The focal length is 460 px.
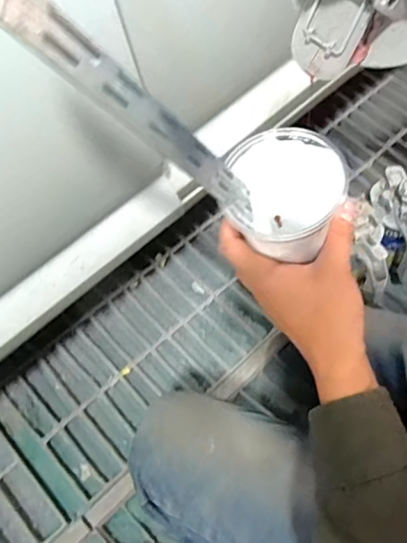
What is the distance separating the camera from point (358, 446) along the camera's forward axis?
0.903ft

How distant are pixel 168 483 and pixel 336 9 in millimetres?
419

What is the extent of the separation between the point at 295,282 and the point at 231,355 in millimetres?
574

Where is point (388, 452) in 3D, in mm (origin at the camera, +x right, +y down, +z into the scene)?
(117, 115, 270)

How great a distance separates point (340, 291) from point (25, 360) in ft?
2.398

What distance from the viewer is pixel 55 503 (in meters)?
0.777

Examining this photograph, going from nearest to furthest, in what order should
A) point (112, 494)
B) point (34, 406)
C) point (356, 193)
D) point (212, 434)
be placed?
1. point (212, 434)
2. point (112, 494)
3. point (34, 406)
4. point (356, 193)

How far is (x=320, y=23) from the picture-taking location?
24.2 centimetres

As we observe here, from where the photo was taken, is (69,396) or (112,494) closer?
(112,494)

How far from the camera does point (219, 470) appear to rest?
43.5 centimetres

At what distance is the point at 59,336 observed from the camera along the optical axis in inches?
35.93

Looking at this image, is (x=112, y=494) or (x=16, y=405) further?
(x=16, y=405)

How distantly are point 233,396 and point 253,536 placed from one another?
414mm

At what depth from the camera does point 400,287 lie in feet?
2.921

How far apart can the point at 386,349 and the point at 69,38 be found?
0.525 metres

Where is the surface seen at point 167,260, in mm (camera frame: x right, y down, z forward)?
(-65, -21, 959)

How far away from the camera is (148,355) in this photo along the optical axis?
88.0cm

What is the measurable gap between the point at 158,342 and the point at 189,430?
1.429ft

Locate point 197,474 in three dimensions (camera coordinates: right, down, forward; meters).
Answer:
(-0.003, 0.196, 0.441)

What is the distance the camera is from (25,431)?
2.746ft

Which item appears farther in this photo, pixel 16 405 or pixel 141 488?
pixel 16 405

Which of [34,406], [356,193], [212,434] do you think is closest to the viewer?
[212,434]

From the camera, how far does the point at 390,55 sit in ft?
0.801
